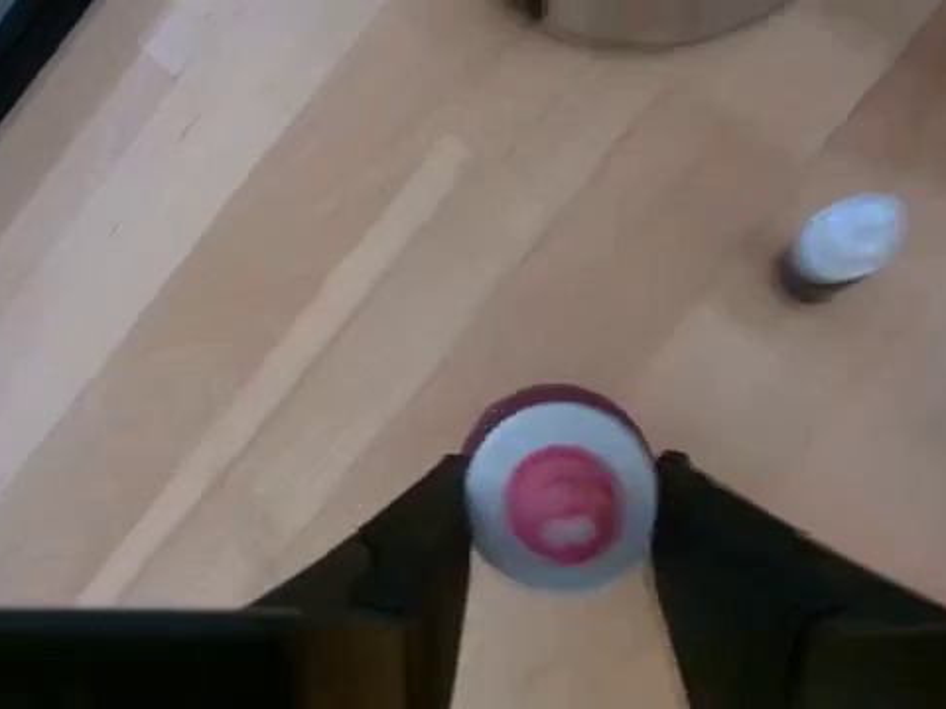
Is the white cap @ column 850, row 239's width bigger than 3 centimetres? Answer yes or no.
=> No.
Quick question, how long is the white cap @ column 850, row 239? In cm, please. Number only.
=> 2.7
